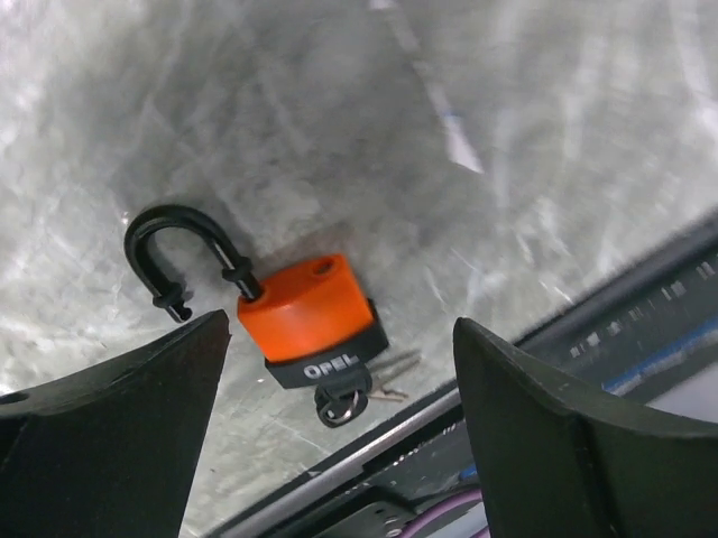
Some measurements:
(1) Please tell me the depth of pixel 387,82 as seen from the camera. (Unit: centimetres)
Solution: Approx. 12.8 cm.
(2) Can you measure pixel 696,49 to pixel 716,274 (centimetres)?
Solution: Approx. 14.2 cm.
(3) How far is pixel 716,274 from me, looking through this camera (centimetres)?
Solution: Approx. 23.7 cm.
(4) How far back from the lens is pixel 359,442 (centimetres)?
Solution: Approx. 25.1 cm.
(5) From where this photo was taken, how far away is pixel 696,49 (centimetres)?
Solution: Approx. 14.9 cm.
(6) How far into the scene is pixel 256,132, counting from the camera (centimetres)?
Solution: Approx. 12.7 cm.
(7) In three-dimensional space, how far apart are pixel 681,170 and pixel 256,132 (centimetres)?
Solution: Approx. 17.6 cm.
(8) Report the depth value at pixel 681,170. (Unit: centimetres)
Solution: Approx. 18.3 cm.
